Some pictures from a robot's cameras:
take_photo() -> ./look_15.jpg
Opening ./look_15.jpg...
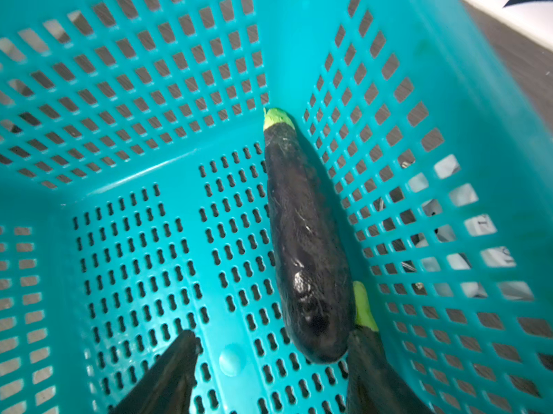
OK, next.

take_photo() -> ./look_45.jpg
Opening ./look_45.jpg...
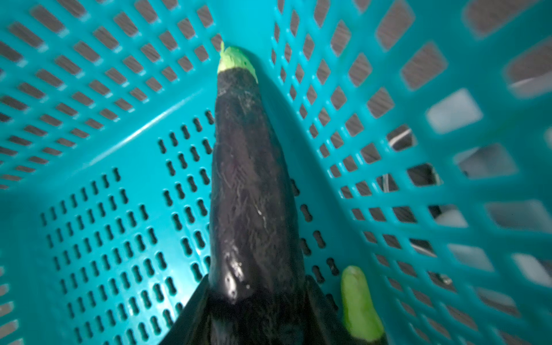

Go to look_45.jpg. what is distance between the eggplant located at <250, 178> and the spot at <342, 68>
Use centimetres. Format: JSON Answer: {"estimate_cm": 4.6}
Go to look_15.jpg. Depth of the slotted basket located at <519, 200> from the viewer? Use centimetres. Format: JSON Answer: {"estimate_cm": 6.3}
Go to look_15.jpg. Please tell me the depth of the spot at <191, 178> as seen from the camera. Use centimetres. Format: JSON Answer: {"estimate_cm": 17.5}
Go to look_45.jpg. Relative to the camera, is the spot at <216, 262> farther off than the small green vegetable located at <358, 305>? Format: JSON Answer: {"estimate": false}
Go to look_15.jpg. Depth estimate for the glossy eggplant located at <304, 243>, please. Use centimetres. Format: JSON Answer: {"estimate_cm": 12.3}
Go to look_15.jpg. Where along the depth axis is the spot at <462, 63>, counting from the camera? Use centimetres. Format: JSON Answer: {"estimate_cm": 6.6}
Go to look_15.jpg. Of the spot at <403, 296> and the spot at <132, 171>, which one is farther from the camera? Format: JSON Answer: {"estimate": "spot at <132, 171>"}
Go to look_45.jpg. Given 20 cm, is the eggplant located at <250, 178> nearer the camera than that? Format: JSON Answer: {"estimate": true}
